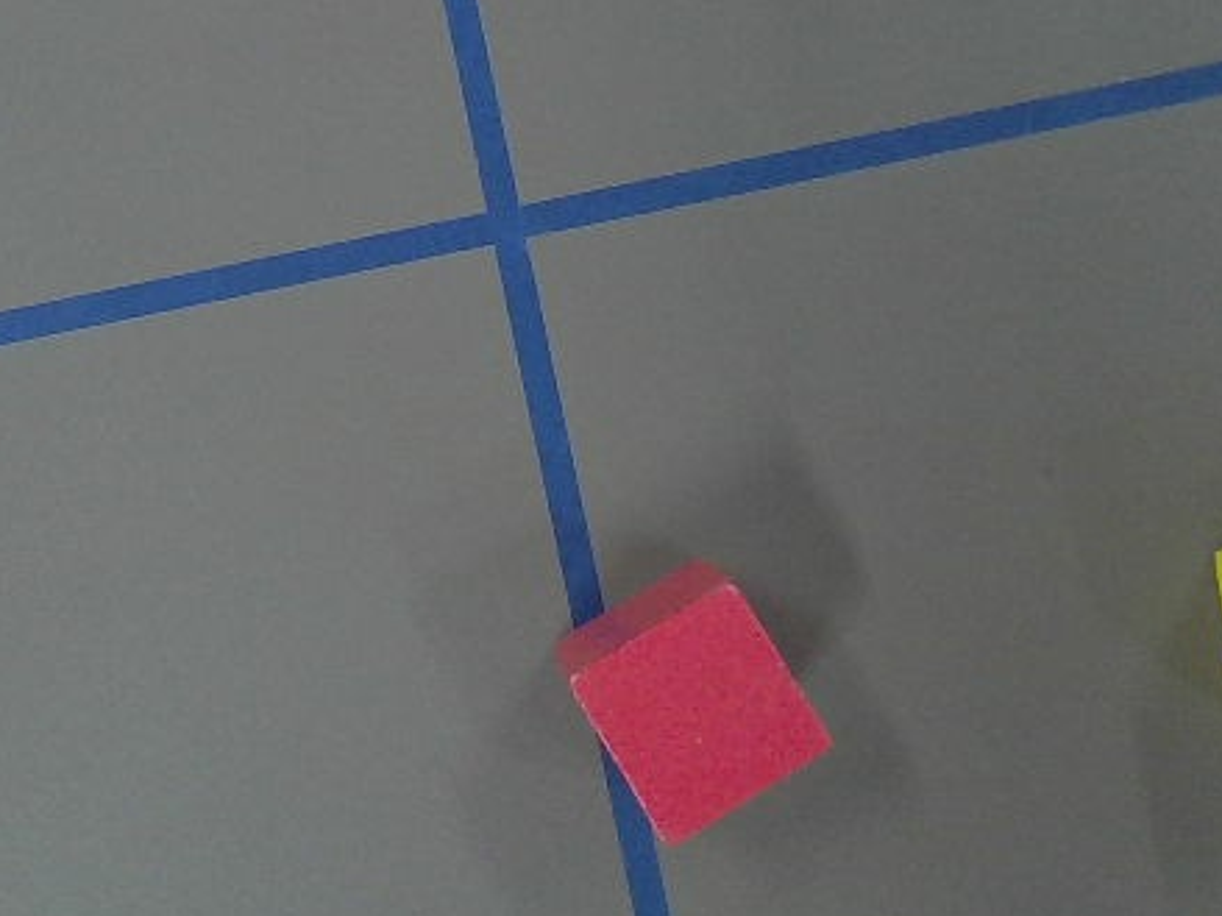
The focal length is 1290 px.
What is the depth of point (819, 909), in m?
0.381
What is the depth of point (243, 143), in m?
0.394
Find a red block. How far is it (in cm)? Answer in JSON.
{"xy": [686, 686], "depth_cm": 34.1}
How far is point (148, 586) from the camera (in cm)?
38.7
